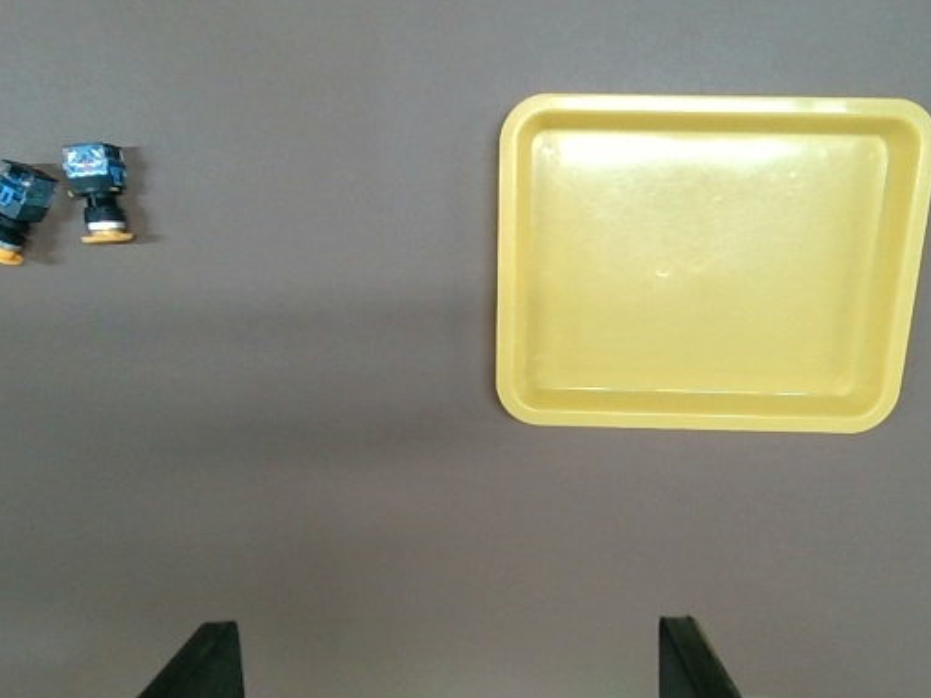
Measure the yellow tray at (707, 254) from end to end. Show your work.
Physical size ≈ 33.4 cm
Edges: (498, 258), (918, 266)
Size in pixels = √((918 − 498)² + (266 − 258)²) = 420 px
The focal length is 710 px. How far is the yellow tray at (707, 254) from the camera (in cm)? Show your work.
Depth = focal length × physical size ÷ size in pixels = 710 × 33.4 ÷ 420 = 56.5 cm
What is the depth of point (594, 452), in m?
0.629
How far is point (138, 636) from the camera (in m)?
0.700
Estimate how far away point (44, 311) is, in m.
0.622
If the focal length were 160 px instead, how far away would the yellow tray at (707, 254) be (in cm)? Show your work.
Depth = focal length × physical size ÷ size in pixels = 160 × 33.4 ÷ 420 = 12.7 cm
